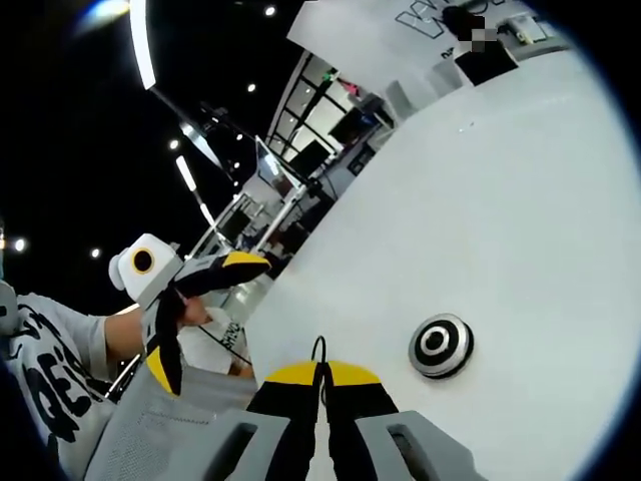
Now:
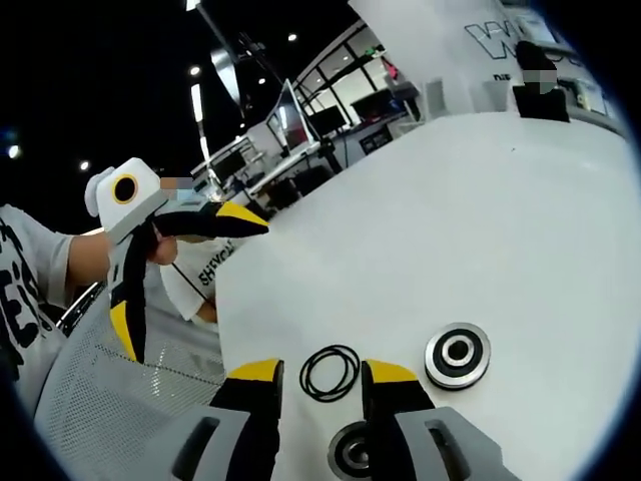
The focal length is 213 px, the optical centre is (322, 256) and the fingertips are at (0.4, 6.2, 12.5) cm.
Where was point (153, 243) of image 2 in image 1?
[180, 306]
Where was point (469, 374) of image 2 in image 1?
[448, 360]
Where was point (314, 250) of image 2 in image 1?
[324, 281]
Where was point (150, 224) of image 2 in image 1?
[173, 290]
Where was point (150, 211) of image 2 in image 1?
[170, 277]
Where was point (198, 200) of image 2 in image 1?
[209, 259]
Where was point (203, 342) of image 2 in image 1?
[242, 387]
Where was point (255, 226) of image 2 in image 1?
[259, 266]
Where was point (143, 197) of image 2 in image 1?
[161, 266]
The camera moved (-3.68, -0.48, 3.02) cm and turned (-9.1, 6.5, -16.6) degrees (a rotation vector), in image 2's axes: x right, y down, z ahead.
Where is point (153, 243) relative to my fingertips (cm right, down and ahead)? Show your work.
In image 1: (180, 306)
Lens distortion: too large to triangulate
Estimated depth ≈ 18.0 cm
Right of the camera ≈ -18.6 cm
Down from the camera ≈ -1.5 cm
Offset = (right, down, depth) - fingertips = (-18.6, -1.5, 18.0) - (0.4, 6.2, 12.5) = (-19.0, -7.7, 5.5) cm
If I closed now, would that point be between the fingertips? no
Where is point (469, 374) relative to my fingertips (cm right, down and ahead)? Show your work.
In image 1: (448, 360)
Lens distortion: too large to triangulate
Estimated depth ≈ 8.3 cm
Right of the camera ≈ 8.1 cm
Down from the camera ≈ 6.5 cm
Offset = (right, down, depth) - fingertips = (8.1, 6.5, 8.3) - (0.4, 6.2, 12.5) = (7.7, 0.3, -4.2) cm
If I closed now, would that point be between the fingertips? no
